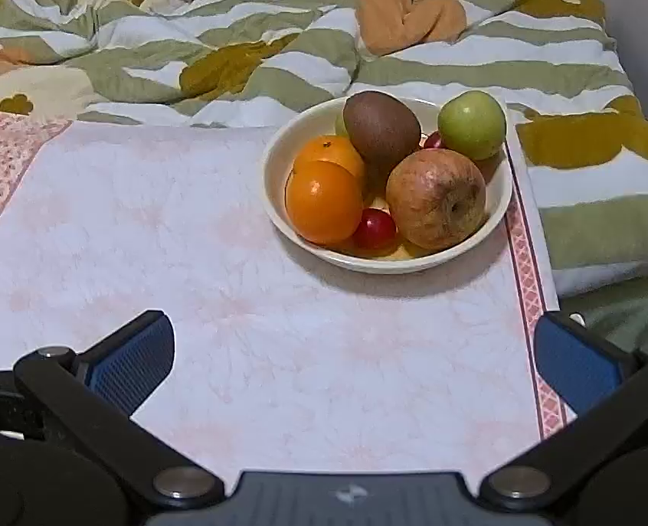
Comparing the spot at column 630, row 20 with the kiwi seen at column 378, row 128, the nearer to the camera is the kiwi seen at column 378, row 128.
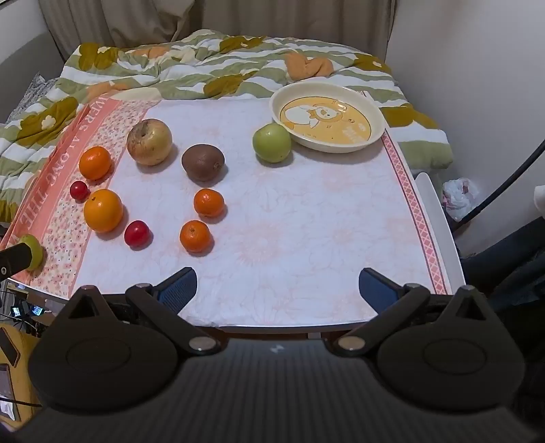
Comparing the table seen at column 307, row 239 with the plate seen at column 373, row 136, the nearer to the camera is the table.
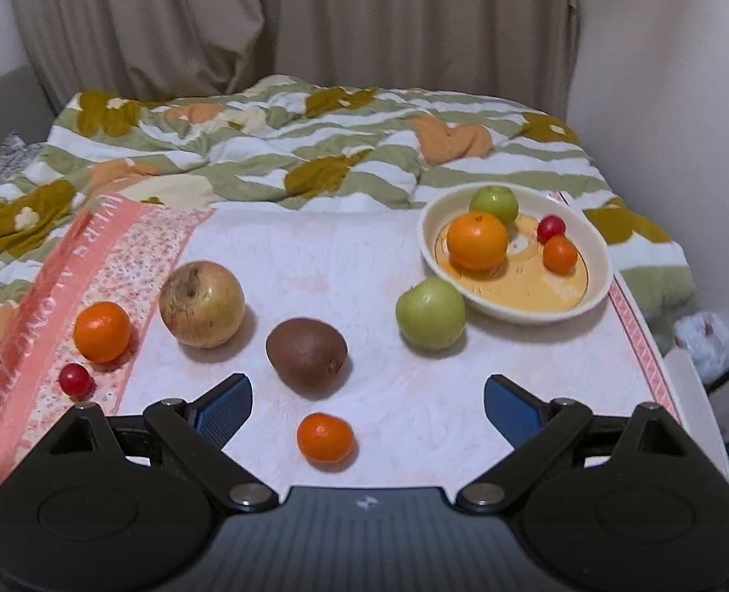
Comparing the spot at column 627, row 158 with the towel seen at column 360, row 255, the nearer to the camera is the towel seen at column 360, row 255.
